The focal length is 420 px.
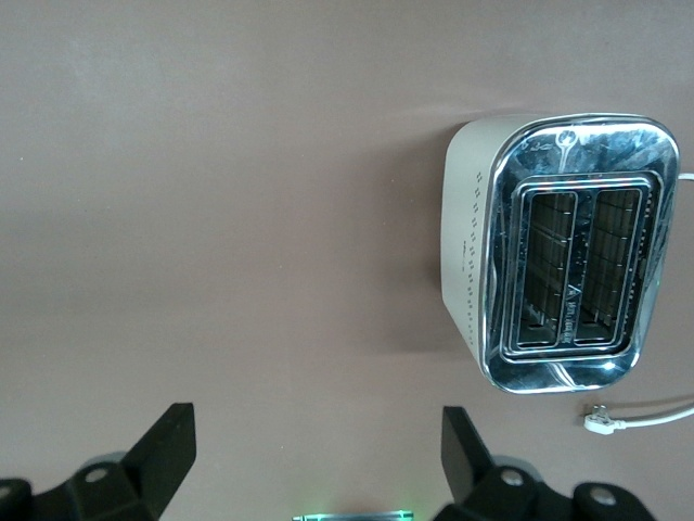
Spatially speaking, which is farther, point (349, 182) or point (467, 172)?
point (349, 182)

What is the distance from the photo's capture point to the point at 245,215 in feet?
1.664

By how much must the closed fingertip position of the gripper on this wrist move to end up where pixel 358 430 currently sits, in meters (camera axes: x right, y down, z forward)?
(0.024, 0.188, 0.454)

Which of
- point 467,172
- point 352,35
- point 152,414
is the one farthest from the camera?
point 152,414

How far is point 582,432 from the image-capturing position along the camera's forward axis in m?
0.632

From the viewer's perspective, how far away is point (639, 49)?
45.9 cm

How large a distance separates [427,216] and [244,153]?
9.04 inches

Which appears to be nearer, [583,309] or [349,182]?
[583,309]

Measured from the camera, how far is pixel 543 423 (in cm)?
62.4

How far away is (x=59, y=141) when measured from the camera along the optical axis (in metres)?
0.473

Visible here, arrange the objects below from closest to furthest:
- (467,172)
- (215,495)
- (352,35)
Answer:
(467,172)
(352,35)
(215,495)

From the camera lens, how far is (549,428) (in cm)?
62.7

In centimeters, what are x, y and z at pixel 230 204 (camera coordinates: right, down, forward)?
(-14.3, -6.9, 50.3)

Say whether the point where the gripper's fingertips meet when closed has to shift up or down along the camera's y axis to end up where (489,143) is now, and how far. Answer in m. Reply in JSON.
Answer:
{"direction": "up", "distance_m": 0.159}

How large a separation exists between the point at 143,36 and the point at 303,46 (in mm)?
169

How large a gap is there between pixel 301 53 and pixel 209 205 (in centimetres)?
20.2

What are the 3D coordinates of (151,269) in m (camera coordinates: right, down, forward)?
(-0.250, 0.009, 0.526)

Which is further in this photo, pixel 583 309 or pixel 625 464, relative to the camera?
pixel 625 464

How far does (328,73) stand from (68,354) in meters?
0.497

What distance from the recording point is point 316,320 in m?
0.557

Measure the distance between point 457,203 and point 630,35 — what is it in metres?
0.276

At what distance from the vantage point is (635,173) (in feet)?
1.062

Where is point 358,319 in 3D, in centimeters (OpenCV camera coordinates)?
(1.1, 7.6, 55.8)

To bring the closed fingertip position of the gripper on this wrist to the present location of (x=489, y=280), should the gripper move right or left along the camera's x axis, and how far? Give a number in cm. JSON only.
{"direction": "right", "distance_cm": 12.9}

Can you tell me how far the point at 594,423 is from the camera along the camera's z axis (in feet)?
1.984

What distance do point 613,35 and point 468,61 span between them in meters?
0.159

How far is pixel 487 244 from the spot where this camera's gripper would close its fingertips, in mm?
231
